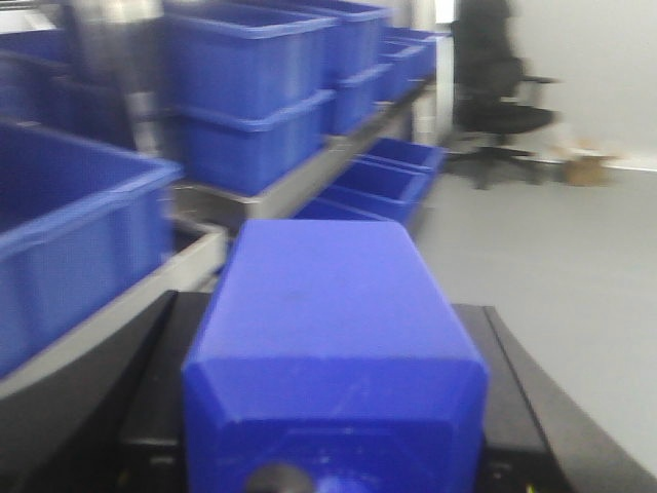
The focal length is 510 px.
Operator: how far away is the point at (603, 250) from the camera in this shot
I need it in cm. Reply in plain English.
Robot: It's roughly 219 centimetres from the lens.
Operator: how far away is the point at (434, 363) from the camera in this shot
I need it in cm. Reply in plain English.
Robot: It's roughly 8 centimetres from the lens.
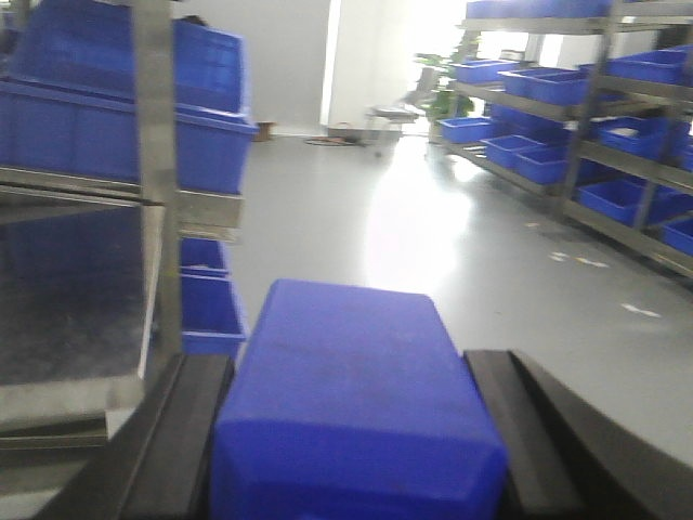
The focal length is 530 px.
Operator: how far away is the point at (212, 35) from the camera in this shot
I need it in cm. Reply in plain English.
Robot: It's roughly 122 centimetres from the lens.
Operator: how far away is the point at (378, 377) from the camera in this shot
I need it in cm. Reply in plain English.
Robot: It's roughly 9 centimetres from the lens.
